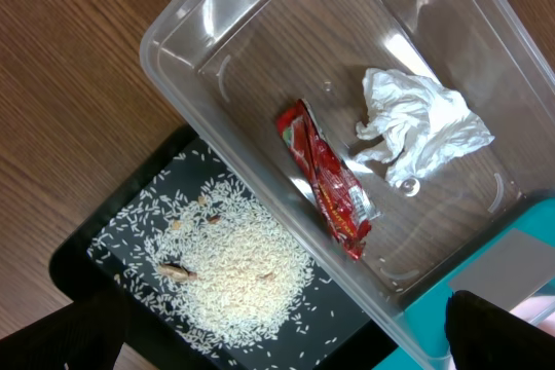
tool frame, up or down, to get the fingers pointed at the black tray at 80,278 Down
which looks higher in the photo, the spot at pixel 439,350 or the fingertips The fingertips
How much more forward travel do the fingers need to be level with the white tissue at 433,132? About 17.9 centimetres
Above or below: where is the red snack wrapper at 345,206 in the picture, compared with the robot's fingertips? Above
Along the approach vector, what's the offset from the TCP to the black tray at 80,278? About 15.7 centimetres
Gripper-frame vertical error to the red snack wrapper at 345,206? Down by 6.8 centimetres
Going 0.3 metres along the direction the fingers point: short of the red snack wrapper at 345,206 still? No
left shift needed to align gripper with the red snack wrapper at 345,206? No
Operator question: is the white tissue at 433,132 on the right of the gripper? Yes
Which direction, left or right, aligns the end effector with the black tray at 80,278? Left
